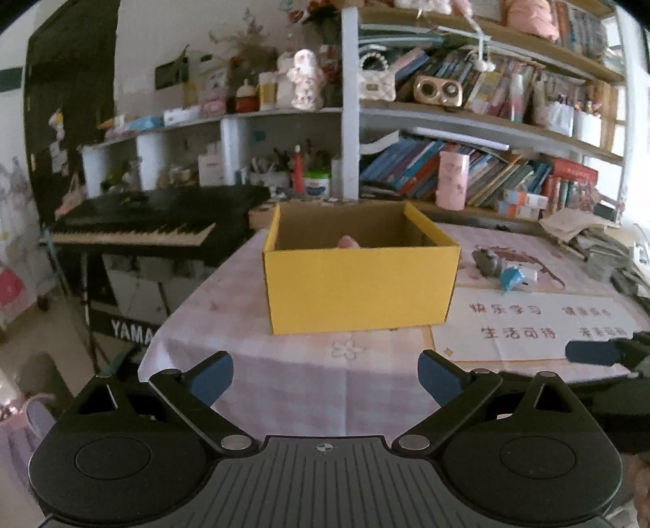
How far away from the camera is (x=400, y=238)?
54.6 cm

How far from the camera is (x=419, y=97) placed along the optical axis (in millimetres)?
679

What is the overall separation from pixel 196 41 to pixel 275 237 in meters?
1.14

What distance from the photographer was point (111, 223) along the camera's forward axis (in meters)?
0.79

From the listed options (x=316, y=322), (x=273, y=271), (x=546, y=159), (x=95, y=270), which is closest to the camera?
(x=273, y=271)

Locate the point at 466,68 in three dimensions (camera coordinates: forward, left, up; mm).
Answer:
(659, -412, 622)

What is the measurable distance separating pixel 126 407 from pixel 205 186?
1.00 meters

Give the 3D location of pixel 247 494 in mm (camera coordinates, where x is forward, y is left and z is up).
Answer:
(44, 15, -39)

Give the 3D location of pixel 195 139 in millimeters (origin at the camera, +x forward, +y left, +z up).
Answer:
(1105, 559, 597)

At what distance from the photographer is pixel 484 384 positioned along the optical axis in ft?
0.27

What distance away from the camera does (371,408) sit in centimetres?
35.3

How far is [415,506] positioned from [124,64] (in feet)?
5.71

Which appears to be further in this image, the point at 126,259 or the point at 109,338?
the point at 126,259

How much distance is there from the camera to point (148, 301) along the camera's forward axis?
1231 mm

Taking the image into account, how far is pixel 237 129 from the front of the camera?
0.93 metres

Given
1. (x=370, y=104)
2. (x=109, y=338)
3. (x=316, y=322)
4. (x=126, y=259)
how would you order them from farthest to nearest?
(x=126, y=259), (x=109, y=338), (x=370, y=104), (x=316, y=322)

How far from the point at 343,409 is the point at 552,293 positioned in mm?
454

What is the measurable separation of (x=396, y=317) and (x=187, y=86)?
1.21m

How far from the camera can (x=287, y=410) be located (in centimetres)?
38.4

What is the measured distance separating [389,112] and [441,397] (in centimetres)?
89.0

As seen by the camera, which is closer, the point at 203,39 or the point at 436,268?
the point at 436,268

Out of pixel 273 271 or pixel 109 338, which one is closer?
pixel 273 271

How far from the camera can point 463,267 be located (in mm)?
559
